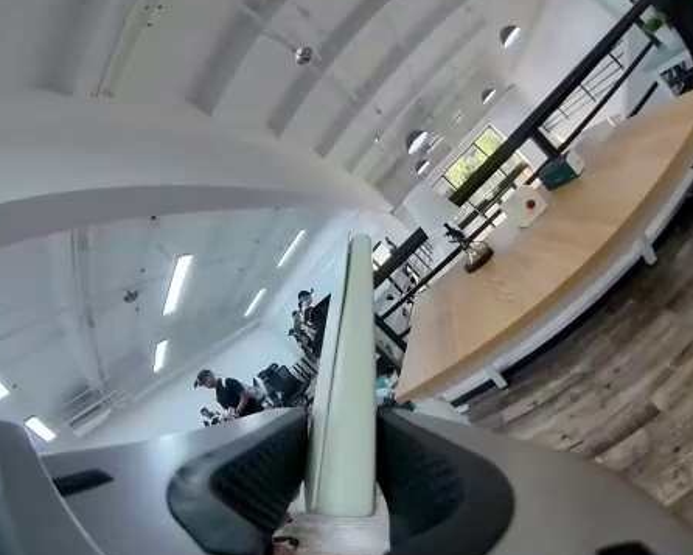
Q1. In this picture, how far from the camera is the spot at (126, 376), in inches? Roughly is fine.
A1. 158 inches

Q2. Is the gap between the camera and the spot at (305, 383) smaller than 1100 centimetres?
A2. yes

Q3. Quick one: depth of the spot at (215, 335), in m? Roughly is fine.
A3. 5.76 metres

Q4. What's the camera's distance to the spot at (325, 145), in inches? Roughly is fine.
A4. 185 inches

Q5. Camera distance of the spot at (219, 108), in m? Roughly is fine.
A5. 2.37 metres

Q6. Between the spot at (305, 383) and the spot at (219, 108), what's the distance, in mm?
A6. 4868 millimetres

